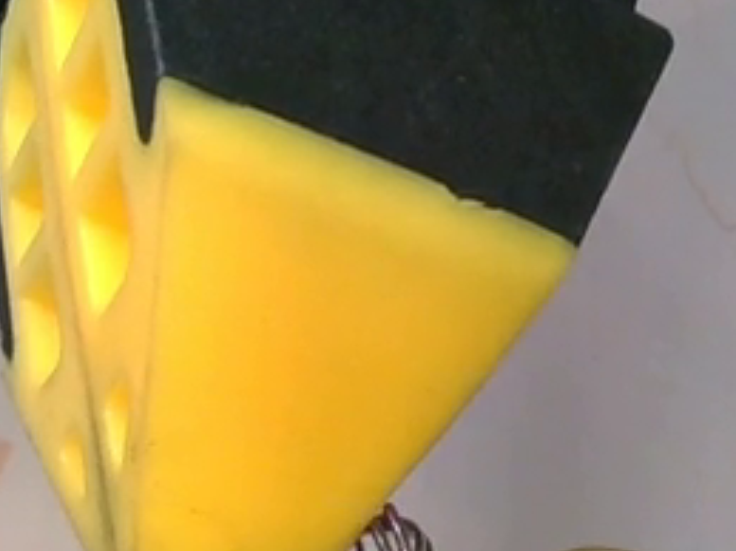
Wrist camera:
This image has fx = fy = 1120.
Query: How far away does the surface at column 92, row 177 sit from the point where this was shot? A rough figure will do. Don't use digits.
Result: nine centimetres
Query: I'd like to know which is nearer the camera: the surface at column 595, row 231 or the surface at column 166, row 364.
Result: the surface at column 166, row 364
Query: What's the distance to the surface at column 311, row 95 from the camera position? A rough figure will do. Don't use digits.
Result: eight centimetres
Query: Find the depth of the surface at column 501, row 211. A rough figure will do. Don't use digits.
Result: nine centimetres
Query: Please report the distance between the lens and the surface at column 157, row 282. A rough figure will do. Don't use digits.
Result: eight centimetres
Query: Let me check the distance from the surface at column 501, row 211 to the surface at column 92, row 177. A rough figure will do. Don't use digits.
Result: three centimetres
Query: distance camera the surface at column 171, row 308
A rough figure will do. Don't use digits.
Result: eight centimetres
